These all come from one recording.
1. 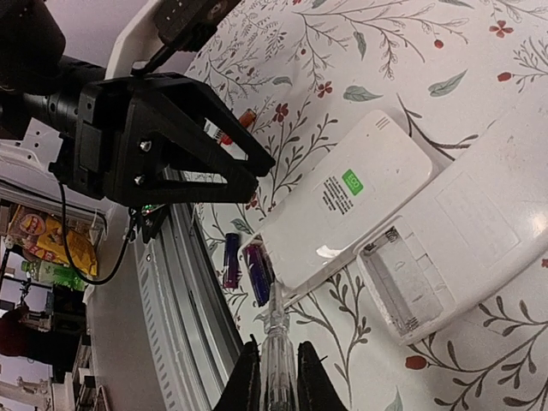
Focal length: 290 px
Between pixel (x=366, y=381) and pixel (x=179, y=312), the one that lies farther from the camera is pixel (x=179, y=312).
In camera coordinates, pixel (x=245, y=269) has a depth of 20.7cm.
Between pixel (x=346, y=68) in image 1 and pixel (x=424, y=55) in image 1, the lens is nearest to pixel (x=424, y=55) in image 1.
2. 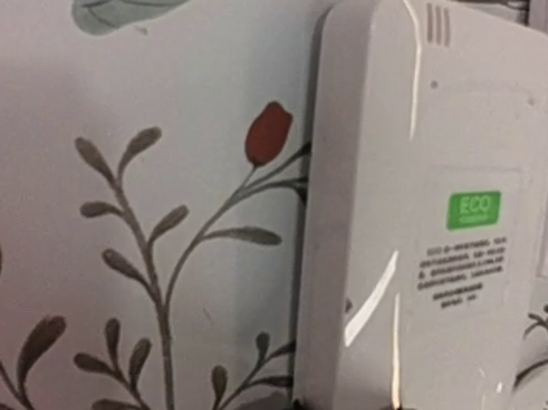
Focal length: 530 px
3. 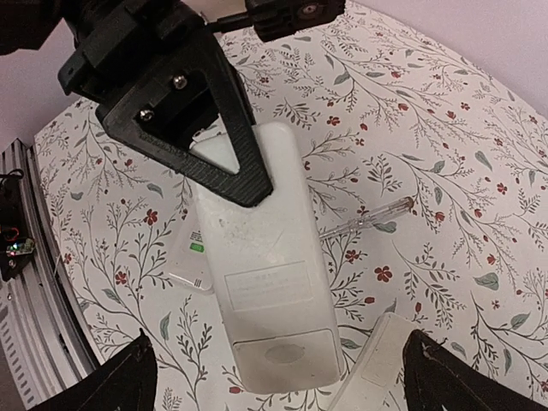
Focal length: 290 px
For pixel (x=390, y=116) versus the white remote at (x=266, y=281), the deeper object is pixel (x=390, y=116).
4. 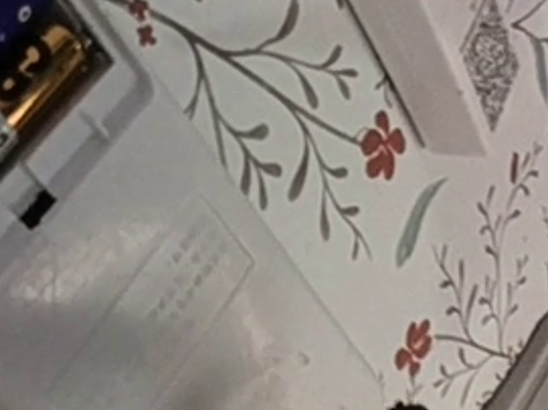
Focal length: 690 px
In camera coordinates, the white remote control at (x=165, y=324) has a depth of 10.2cm.
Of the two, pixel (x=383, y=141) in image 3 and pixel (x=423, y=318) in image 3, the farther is pixel (x=383, y=141) in image 3.
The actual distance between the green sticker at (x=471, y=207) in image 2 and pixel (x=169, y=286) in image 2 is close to 5.5cm.
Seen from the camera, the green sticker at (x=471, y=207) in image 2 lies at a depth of 9.2cm.
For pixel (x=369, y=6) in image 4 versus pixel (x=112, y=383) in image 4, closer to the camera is pixel (x=112, y=383) in image 4.
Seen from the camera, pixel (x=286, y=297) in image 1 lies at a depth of 16.6cm.
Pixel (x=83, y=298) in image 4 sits 9.2cm from the camera.
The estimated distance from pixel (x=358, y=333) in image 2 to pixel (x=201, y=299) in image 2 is 2.7cm.
